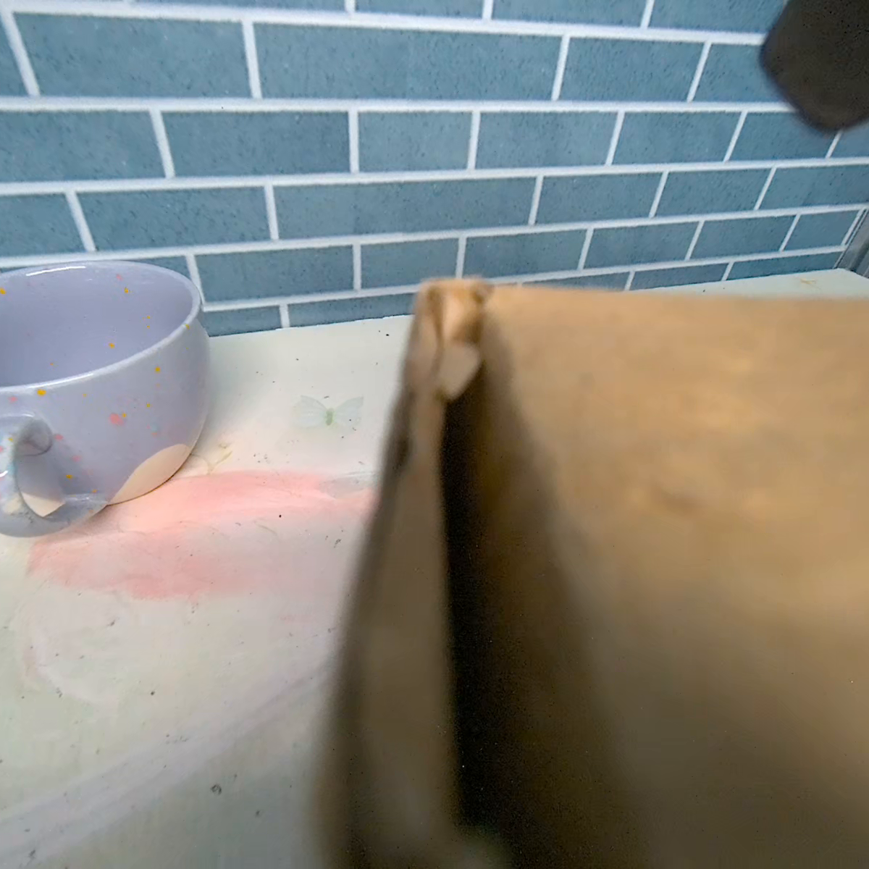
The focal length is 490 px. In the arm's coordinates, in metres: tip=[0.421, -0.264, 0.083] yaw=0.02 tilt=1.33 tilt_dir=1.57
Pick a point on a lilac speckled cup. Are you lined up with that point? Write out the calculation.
Lilac speckled cup: at (50, 363)
Going straight down, the gripper lands: below the image
Gap right in the image ≈ -0.187 m
Gap up in the image ≈ 0.200 m
Image right, in the arm's axes = (cos(yaw), sin(yaw)) = (cos(0.02), sin(0.02)) = (1.000, 0.020)
Image up, in the arm's axes = (-sin(yaw), cos(yaw)) = (-0.020, 1.000)
Move = gap right × image right + gap up × image up = -0.187 × (1.000, 0.020) + 0.200 × (-0.020, 1.000) = (-0.191, 0.196) m
New position = tip + move = (0.421, -0.264) + (-0.191, 0.196) = (0.230, -0.068) m
Distance to move = √((-0.191)² + 0.196²) = 0.274 m
Lined up (within 0.02 m)? 0.274 ≥ 0.02, so no
